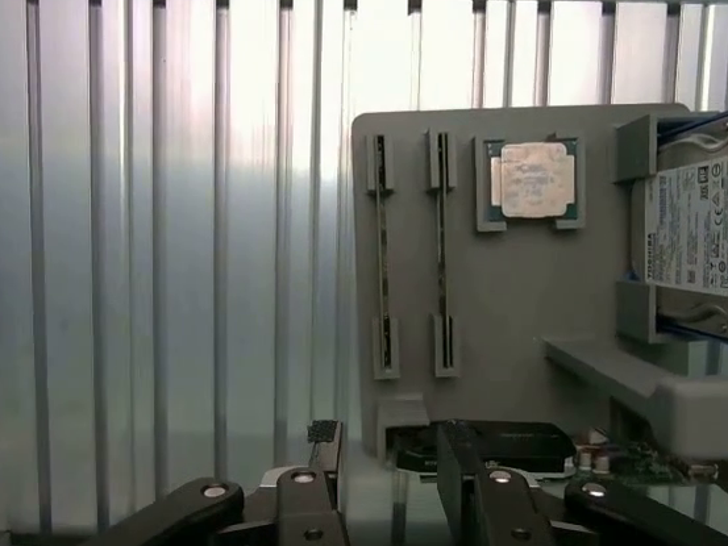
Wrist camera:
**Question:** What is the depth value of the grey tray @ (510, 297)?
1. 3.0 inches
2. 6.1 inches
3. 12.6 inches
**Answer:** 3

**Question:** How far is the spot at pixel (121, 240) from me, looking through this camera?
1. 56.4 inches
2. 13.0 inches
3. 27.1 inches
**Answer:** 2

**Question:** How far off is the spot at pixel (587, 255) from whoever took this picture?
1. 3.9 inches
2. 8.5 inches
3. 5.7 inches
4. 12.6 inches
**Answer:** 4

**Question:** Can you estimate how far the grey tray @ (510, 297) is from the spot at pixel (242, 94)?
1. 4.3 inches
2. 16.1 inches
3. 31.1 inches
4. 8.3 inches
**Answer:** 4

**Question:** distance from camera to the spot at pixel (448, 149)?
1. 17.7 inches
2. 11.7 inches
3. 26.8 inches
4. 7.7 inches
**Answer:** 2

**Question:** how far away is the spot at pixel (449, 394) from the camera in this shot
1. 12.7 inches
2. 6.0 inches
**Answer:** 1

